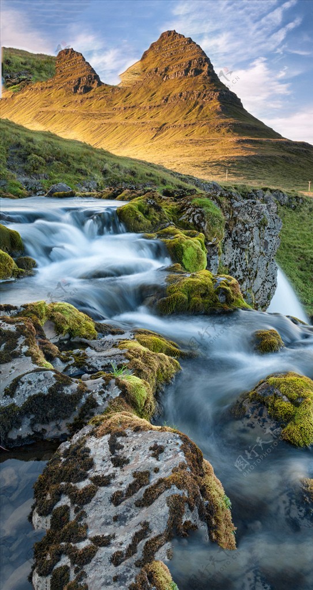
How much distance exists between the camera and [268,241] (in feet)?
81.6

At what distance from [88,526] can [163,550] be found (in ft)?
2.45

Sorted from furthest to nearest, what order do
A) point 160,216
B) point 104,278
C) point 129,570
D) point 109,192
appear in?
point 109,192 > point 160,216 > point 104,278 > point 129,570

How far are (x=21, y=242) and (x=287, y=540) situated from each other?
13691 mm

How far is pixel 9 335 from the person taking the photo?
19.5 feet

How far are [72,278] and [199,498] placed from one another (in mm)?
10692

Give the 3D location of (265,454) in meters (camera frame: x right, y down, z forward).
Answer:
(1.66, 2.42, 5.50)

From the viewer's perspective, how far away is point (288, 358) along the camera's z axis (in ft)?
29.1

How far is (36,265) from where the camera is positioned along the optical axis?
14.3m

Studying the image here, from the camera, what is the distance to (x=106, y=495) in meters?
3.60

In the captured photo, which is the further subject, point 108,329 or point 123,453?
point 108,329

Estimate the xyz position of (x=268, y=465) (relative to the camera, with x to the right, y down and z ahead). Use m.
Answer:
(1.64, 2.49, 5.30)

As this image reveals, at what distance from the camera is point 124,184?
41.2 metres

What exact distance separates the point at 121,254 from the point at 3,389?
37.1 feet

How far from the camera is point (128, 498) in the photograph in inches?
138

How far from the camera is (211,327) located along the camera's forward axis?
34.2ft

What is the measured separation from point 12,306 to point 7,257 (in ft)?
19.2

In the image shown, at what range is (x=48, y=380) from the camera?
17.2 feet

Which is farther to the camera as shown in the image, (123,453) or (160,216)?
(160,216)

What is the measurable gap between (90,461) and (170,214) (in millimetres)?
17192

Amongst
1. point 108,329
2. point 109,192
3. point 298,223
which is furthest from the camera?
point 298,223

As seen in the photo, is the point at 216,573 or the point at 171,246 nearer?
the point at 216,573

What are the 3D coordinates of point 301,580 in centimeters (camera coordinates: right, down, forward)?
(141, 278, 352)
